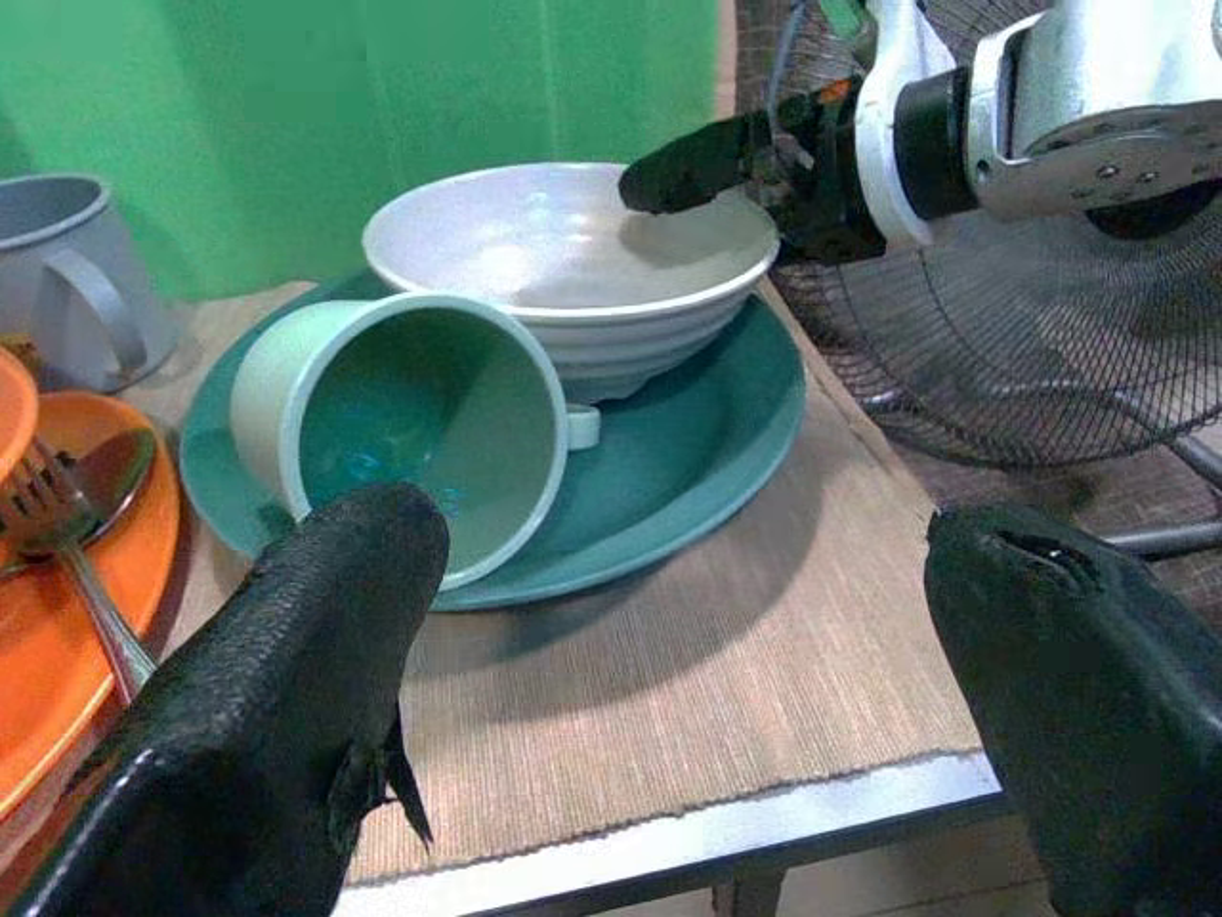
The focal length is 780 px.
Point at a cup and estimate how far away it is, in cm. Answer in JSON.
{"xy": [426, 390], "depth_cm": 26.9}
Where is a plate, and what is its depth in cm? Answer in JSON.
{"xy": [697, 440], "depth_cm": 30.4}
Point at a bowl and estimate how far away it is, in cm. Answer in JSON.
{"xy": [621, 291], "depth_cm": 35.6}
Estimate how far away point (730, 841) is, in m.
0.202
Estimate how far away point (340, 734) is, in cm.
7.0
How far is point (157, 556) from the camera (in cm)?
26.7
